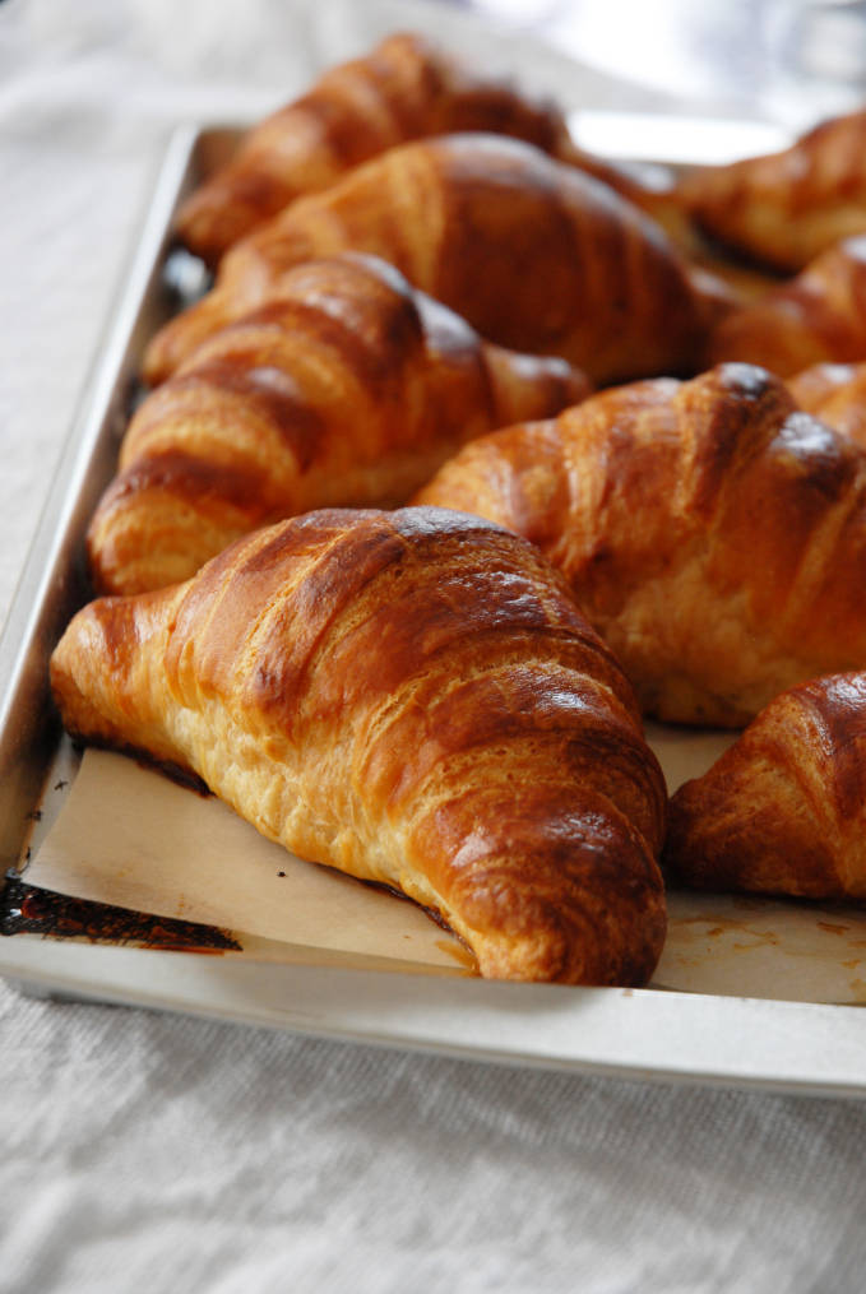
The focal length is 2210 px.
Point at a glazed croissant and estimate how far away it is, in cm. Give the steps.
Position in the image: (404, 726)
Opposite edges: (98, 602), (658, 871)
Span in the image = sqrt((658 - 98)^2 + (871 - 602)^2) = 621 px
True span: about 12.3 cm
Depth = focal length * true span / span in the image = 2210 * 12.3 / 621 = 43.8 cm
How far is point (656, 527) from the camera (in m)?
0.493
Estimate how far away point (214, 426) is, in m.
0.521
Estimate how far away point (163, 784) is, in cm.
48.2
